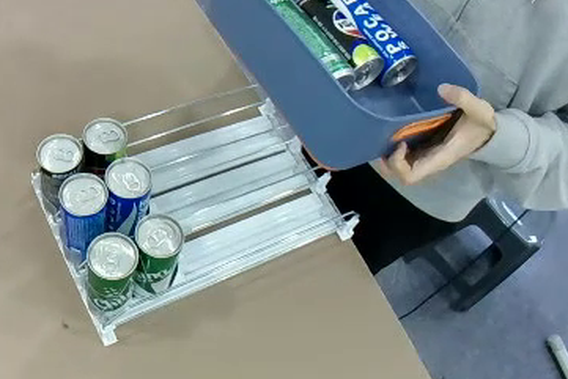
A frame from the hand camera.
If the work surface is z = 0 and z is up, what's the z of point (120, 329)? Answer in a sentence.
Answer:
Relative to the work surface, the height of point (120, 329) is 0.0 centimeters.
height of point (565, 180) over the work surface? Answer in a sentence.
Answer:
Point (565, 180) is 26.8 centimeters above the work surface.
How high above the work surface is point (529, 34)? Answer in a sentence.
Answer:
Point (529, 34) is 34.2 centimeters above the work surface.
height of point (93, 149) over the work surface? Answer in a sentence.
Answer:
Measured up from the work surface, point (93, 149) is at 12.5 centimeters.
